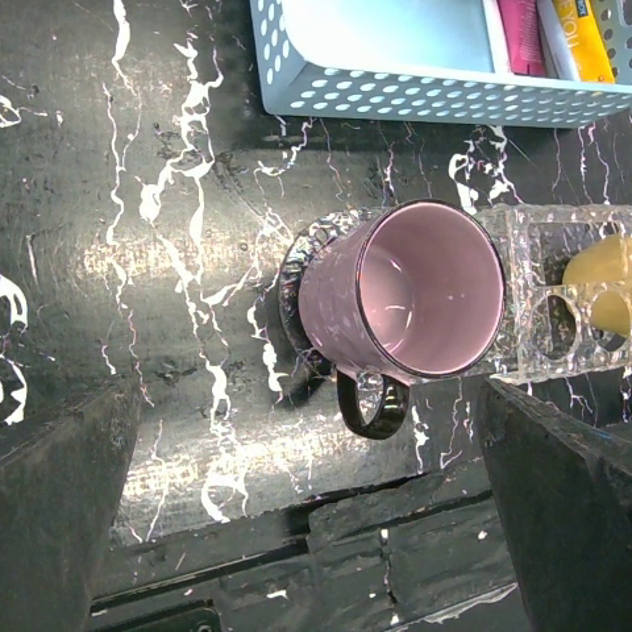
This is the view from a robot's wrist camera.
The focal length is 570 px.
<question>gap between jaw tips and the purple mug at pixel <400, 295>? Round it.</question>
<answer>23 centimetres</answer>
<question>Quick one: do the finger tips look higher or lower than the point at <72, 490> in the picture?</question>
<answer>higher</answer>
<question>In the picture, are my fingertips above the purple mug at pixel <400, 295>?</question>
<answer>no</answer>
